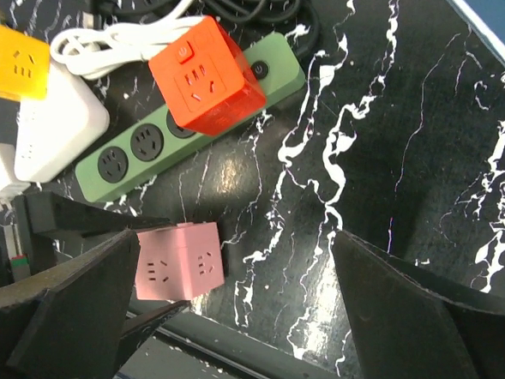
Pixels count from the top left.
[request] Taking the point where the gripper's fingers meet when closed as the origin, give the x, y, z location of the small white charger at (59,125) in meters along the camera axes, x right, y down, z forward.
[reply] [-0.182, -0.090, 0.193]
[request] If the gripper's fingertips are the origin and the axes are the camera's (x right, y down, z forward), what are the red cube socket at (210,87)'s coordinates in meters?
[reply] [-0.018, -0.093, 0.085]
